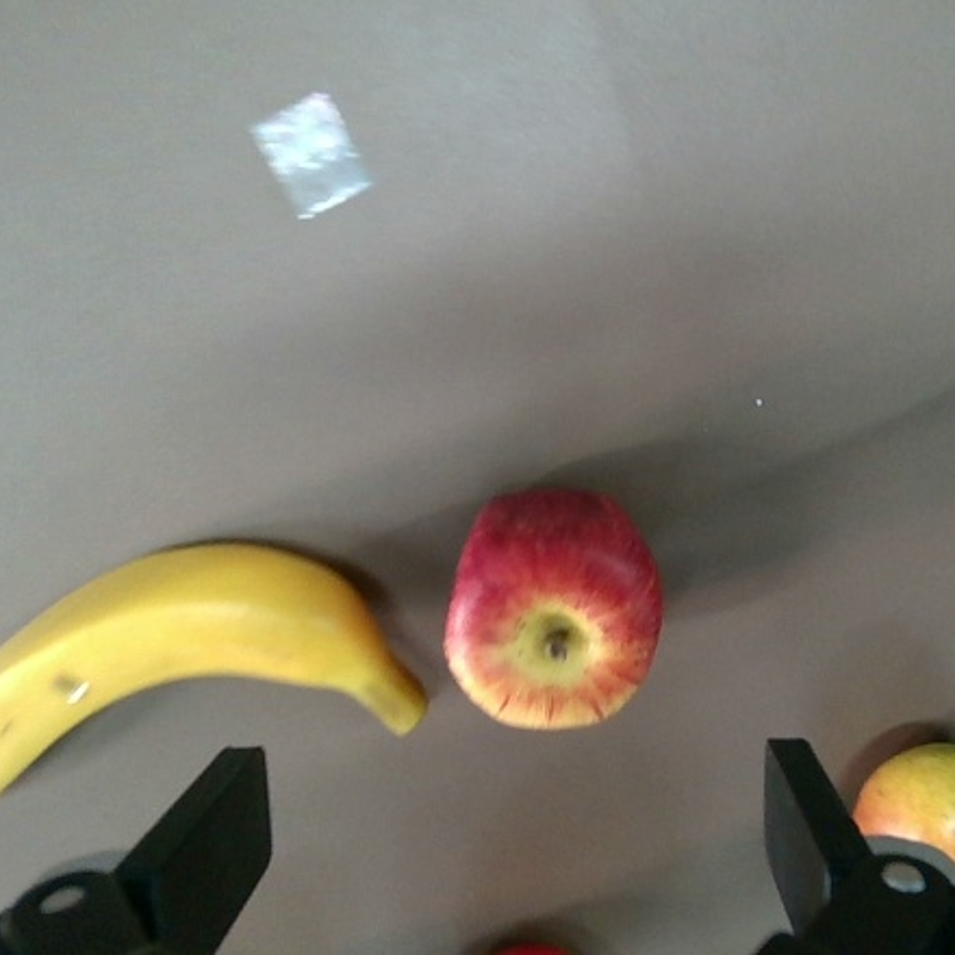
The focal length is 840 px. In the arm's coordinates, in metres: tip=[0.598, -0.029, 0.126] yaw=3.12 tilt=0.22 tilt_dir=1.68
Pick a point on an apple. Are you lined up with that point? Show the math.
Apple: pixel (556, 608)
Spot straight below the gripper: (529, 591)
Gap right in the picture ≈ 0.007 m
Gap up in the picture ≈ -0.007 m
Picture right, in the arm's axes = (cos(yaw), sin(yaw)) = (cos(3.12), sin(3.12)) = (-1.000, 0.022)
Picture up, in the arm's axes = (-sin(yaw), cos(yaw)) = (-0.022, -1.000)
Move = gap right × picture right + gap up × picture up = 0.007 × (-1.000, 0.022) + (-0.007) × (-0.022, -1.000) = (-0.007, 0.007) m
Target = tip + move = (0.598, -0.029) + (-0.007, 0.007) = (0.591, -0.022) m
Distance to move = √((-0.007)² + 0.007²) = 0.010 m
Lined up (within 0.02 m)? 0.010 < 0.02, so yes
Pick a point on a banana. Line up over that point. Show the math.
Banana: pixel (213, 608)
Spot straight below the gripper: (529, 591)
Gap right in the picture ≈ -0.099 m
Gap up in the picture ≈ -0.016 m
Picture right, in the arm's axes = (cos(yaw), sin(yaw)) = (cos(3.12), sin(3.12)) = (-1.000, 0.022)
Picture up, in the arm's axes = (-sin(yaw), cos(yaw)) = (-0.022, -1.000)
Move = gap right × picture right + gap up × picture up = -0.099 × (-1.000, 0.022) + (-0.016) × (-0.022, -1.000) = (0.099, 0.014) m
Target = tip + move = (0.598, -0.029) + (0.099, 0.014) = (0.697, -0.015) m
Distance to move = √(0.099² + 0.014²) = 0.100 m
Lined up already (within 0.02 m)? 0.100 ≥ 0.02, so no
